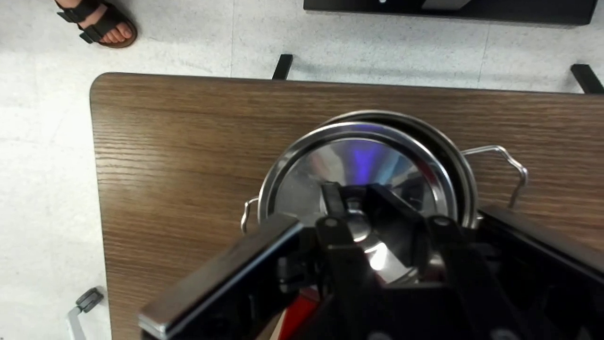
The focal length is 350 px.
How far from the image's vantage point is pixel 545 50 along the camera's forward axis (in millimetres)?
731

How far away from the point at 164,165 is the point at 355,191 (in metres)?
0.131

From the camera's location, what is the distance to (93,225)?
1088mm

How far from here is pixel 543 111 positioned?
0.185 metres

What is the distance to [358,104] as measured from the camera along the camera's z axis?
7.89 inches

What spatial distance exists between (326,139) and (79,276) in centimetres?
127.9

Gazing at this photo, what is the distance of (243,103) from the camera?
21.0 centimetres

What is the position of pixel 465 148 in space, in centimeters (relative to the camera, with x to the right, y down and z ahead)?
(9.2, -1.2, 19.7)

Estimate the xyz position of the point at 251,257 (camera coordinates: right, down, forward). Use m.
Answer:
(-0.016, 0.027, 0.106)

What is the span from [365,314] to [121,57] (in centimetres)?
107.1

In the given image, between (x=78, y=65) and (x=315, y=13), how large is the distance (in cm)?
69.0

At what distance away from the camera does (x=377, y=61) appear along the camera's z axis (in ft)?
2.621

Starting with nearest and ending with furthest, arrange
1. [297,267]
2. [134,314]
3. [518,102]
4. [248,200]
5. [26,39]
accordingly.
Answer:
[297,267] < [518,102] < [248,200] < [134,314] < [26,39]

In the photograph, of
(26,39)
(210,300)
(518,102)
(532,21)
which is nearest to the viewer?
(210,300)

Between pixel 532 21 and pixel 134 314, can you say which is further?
pixel 532 21

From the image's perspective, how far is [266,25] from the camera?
33.31 inches

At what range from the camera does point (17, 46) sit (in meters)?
1.003

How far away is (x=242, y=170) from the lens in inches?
8.65

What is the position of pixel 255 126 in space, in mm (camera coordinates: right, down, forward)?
(-29, -27, 212)

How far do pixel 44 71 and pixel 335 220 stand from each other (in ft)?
3.934

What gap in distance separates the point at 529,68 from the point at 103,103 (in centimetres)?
82.2

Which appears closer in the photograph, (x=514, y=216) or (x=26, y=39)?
(x=514, y=216)
